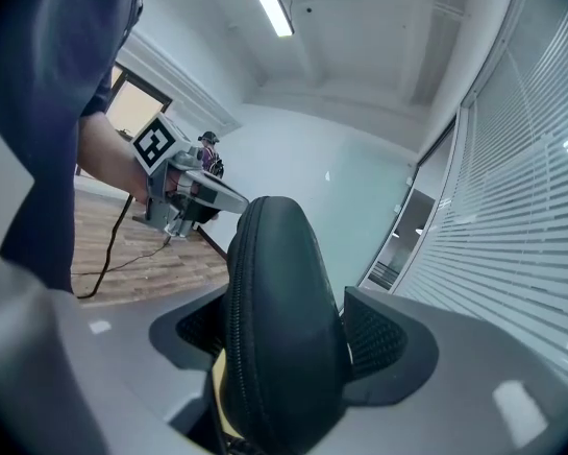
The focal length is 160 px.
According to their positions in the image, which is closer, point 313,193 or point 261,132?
point 313,193

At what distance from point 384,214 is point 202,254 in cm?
240.3

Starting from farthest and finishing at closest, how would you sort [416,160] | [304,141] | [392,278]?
[304,141]
[392,278]
[416,160]

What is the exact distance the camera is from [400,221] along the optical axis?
1.60m

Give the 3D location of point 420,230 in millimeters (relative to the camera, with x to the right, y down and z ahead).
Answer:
(1631, 70, 1535)

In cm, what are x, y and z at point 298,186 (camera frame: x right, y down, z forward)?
(18.4, -51.9, 193.3)

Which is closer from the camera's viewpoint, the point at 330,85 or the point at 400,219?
the point at 400,219

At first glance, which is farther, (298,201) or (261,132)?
(261,132)

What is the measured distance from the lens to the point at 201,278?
172.3 cm

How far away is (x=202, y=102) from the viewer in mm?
1970

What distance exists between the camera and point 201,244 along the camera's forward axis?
2376 millimetres

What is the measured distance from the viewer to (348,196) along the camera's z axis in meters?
1.67

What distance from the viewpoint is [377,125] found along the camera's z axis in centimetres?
158.3

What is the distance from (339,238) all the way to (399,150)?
1.26 meters

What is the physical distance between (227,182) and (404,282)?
2.55 m

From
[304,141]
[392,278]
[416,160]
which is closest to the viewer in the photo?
[416,160]

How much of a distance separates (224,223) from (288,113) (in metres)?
2.02

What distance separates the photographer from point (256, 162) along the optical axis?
7.303 ft

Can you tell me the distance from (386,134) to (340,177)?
0.86 metres

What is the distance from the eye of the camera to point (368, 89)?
1.63 meters

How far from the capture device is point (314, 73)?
1.72 meters

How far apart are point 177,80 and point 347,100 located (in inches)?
99.40

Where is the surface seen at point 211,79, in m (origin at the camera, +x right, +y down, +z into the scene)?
(-1.243, -2.397, 1.819)
